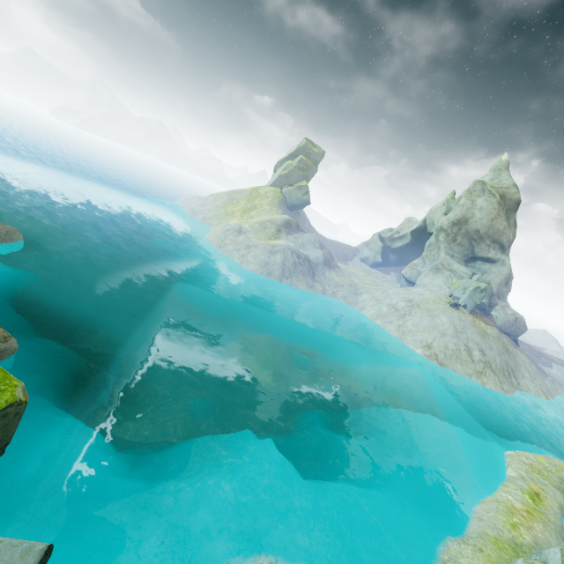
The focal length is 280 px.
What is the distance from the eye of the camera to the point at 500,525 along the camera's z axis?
13.7m

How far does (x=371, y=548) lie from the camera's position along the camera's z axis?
35.9 ft

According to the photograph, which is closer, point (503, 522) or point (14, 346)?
point (14, 346)

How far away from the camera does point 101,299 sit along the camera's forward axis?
30.1m

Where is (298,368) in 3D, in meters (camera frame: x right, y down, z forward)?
(1.68, 8.95, 29.08)

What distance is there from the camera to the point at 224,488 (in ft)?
35.7

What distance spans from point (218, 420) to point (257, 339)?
44.8 ft

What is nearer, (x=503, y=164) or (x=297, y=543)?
(x=297, y=543)

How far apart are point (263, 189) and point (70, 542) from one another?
6466 cm

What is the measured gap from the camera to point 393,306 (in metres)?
41.8

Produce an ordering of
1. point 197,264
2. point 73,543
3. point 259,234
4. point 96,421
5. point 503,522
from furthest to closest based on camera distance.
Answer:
1. point 259,234
2. point 197,264
3. point 96,421
4. point 503,522
5. point 73,543

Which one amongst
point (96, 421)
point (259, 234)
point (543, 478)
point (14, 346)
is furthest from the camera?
point (259, 234)

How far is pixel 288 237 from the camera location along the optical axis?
4809 cm

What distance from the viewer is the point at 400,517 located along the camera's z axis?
1274cm

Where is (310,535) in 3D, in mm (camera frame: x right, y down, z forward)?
(1066, 9427, 10492)

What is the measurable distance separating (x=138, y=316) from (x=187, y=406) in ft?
55.2

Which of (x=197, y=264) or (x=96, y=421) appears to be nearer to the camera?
(x=96, y=421)

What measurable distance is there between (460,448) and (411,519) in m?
10.7

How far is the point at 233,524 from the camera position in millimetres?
9867

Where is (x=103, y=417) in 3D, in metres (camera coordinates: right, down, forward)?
(-11.28, 8.55, 17.83)

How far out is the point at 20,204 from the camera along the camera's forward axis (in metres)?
45.8

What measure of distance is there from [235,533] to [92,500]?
198 inches

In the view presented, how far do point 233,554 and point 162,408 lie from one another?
1309 centimetres
